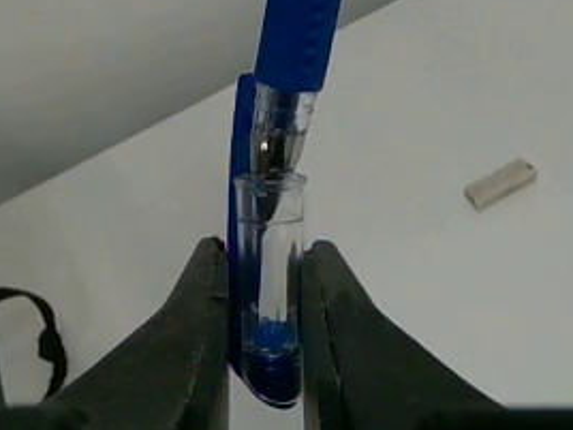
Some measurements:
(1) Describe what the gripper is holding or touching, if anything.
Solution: The gripper is holding a clear tube-like piece with blue parts between its two dark fingers.
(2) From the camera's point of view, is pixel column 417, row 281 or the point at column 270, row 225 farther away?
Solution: pixel column 417, row 281
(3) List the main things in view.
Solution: Blue pen, clear pen cap or tube, gripper fingers, small silvery block, black strap, white surface
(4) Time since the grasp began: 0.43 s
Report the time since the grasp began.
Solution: The time since the grasp began is 0.43 s.
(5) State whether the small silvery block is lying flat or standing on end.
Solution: Lying flat
